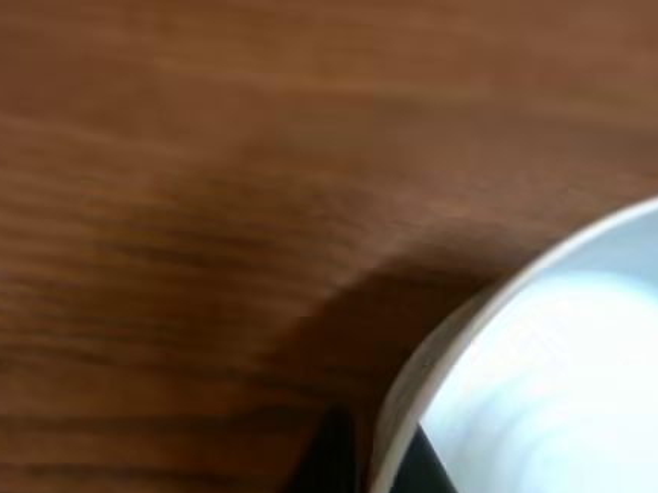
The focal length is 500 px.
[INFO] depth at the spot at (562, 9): 0.137 m.
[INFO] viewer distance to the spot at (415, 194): 0.128 m.
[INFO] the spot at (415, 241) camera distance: 0.125 m.
